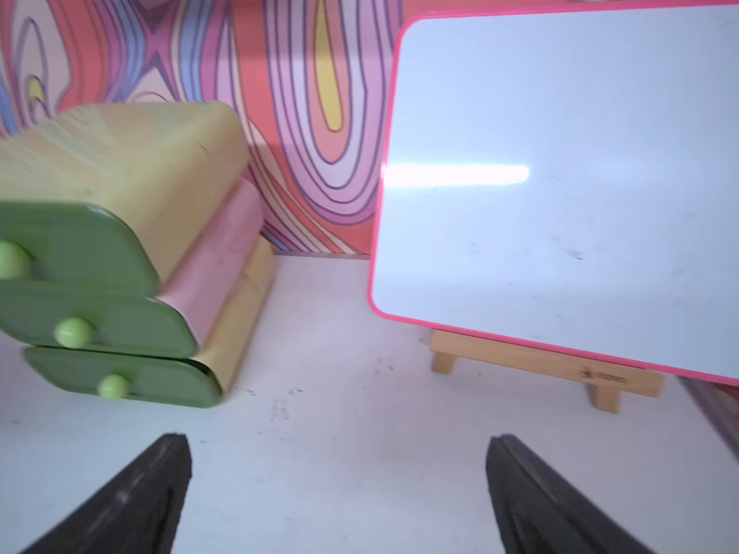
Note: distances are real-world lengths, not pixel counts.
how far is it the spot at <128, 299> to the spot at <242, 205>
Roughly is fine. Tell me briefly.
=> approx 17 cm
What depth does the camera see the spot at <622, 339> at? Roughly is fine. Tell me briefly.
=> It's 31 cm away.
How far into the scene is the spot at <225, 343>, counting from the camera? Roughly is fine. Tell me briefly.
=> It's roughly 31 cm from the lens.
Can you tell how far the spot at <203, 120> is from the camera? Roughly is fine. Tell me briefly.
=> 31 cm, roughly.
